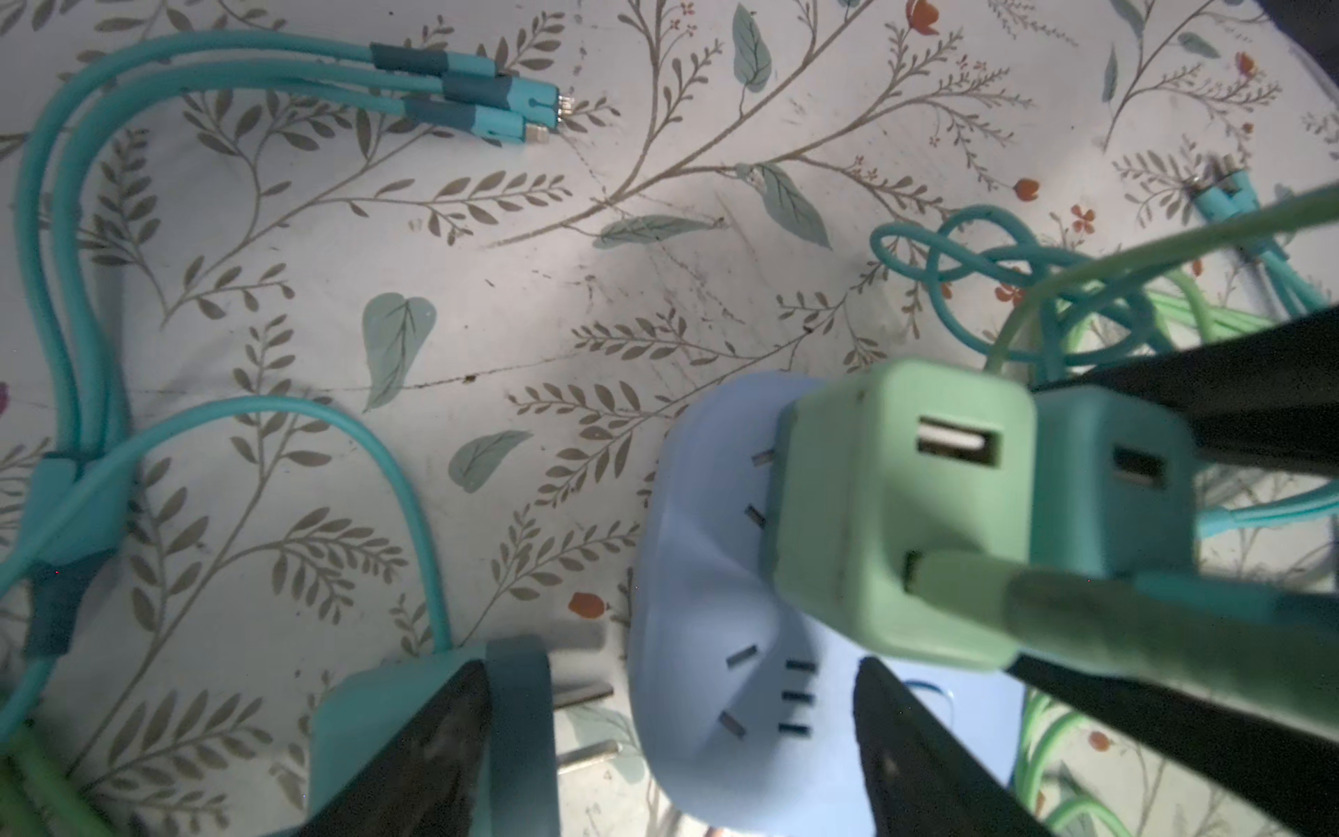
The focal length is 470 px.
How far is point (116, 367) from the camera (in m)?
0.119
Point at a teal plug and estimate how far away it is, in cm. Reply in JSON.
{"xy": [1113, 507], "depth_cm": 6.9}
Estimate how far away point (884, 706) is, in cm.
8.1
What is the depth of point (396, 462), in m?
0.128
